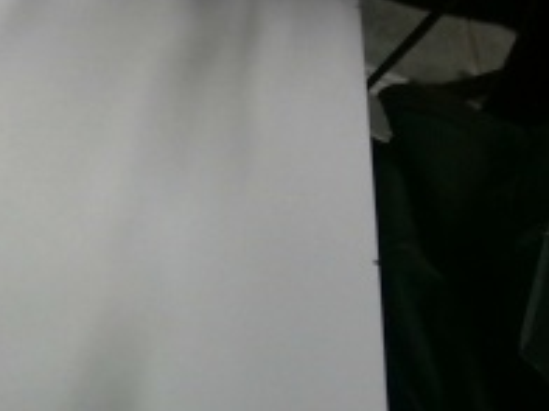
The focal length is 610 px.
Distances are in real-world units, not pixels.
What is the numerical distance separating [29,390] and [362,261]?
5.96 inches

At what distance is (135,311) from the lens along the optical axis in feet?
0.712

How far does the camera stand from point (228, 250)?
0.251 metres

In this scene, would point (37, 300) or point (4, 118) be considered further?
point (4, 118)

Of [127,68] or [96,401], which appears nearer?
[96,401]

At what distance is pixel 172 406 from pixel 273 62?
20.4 cm

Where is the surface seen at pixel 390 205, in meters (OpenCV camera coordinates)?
(0.056, 0.000, 0.314)

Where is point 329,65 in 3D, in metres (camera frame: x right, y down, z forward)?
(0.029, -0.079, 0.357)

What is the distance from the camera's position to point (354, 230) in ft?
0.937

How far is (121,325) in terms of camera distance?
0.211 m

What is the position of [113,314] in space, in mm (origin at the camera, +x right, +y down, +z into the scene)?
(-58, 39, 212)

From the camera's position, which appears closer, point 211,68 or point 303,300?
point 303,300

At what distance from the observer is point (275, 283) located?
0.250m

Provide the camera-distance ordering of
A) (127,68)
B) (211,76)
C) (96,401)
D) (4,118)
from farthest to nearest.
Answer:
(211,76), (127,68), (4,118), (96,401)

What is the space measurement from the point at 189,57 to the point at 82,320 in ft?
0.533

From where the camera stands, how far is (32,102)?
25.6 centimetres

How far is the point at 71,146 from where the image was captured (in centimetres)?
25.0

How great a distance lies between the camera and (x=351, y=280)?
10.48 inches

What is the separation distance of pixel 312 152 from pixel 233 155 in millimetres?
43

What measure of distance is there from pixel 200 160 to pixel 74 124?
0.192ft

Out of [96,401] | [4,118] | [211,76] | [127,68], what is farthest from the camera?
[211,76]

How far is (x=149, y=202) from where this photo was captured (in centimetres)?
24.9

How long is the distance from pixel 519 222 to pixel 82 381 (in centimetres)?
19.2
